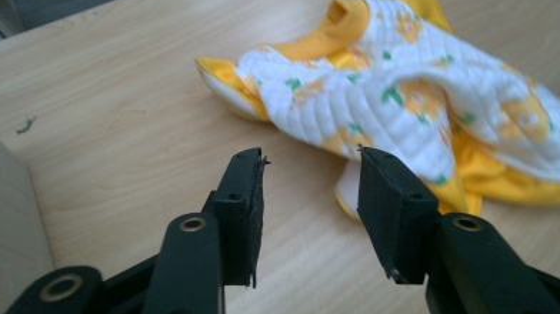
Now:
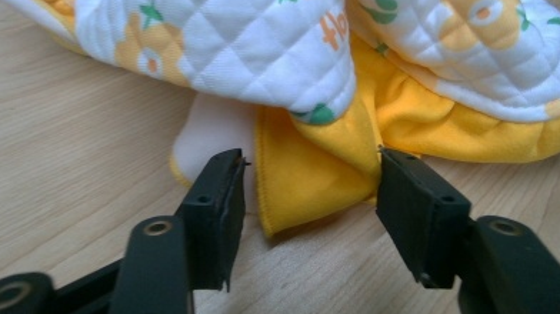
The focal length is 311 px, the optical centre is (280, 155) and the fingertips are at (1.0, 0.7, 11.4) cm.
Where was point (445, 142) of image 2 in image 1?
[499, 189]
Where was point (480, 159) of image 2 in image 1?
[522, 201]
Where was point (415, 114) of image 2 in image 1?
[480, 172]
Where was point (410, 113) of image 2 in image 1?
[478, 171]
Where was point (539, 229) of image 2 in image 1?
out of view
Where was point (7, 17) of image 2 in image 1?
[190, 90]
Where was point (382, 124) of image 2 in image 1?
[462, 178]
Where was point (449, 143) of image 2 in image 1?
[502, 190]
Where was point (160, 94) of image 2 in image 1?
[305, 150]
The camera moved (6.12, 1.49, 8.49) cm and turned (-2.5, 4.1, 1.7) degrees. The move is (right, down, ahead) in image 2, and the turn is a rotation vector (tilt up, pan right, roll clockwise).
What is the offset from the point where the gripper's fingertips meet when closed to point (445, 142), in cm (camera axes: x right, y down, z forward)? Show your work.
In image 1: (499, 189)
Lens distortion: small
Without the rotation = (499, 189) rotated by (2.5, -4.1, -1.7) degrees = (467, 168)
Parallax in y = 168 − 142 = 26 px
Pixels from centre = 168 − 155 = 13 px
Depth = (focal length × move down − pixels from centre × move ahead) ÷ parallax = (311 × 1.49 − 13 × 8.49) ÷ 26 = (463.39 − 110.37) ÷ 26 = 353.02 ÷ 26 = 13.6 cm
Right of the camera = (x − centre x) × depth ÷ focal length = (445 − 280) × 13.6 ÷ 311 = 7.2 cm
Down from the camera = (y − centre y) × depth ÷ focal length = (142 − 155) × 13.6 ÷ 311 = -0.6 cm
Offset = (right, down, depth) − fingertips = (7.2, -0.6, 13.6) − (1.0, 0.7, 11.4) = (6.2, -1.3, 2.2) cm
Between the fingers? no
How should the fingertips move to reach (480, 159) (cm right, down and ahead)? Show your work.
In image 1: (522, 201)
Lens distortion: small
Without the rotation = (522, 201) rotated by (2.5, -4.1, -1.7) degrees = (488, 179)
Parallax in y = 179 − 159 = 20 px
Pixels from centre = 179 − 155 = 24 px
Depth = (focal length × move down − pixels from centre × move ahead) ÷ parallax = (311 × 1.49 − 24 × 8.49) ÷ 20 = (463.39 − 203.76) ÷ 20 = 259.63 ÷ 20 = 13.0 cm
Right of the camera = (x − centre x) × depth ÷ focal length = (480 − 280) × 13.0 ÷ 311 = 8.4 cm
Down from the camera = (y − centre y) × depth ÷ focal length = (159 − 155) × 13.0 ÷ 311 = 0.2 cm
Offset = (right, down, depth) − fingertips = (8.4, 0.2, 13.0) − (1.0, 0.7, 11.4) = (7.4, -0.5, 1.6) cm
Between the fingers? no
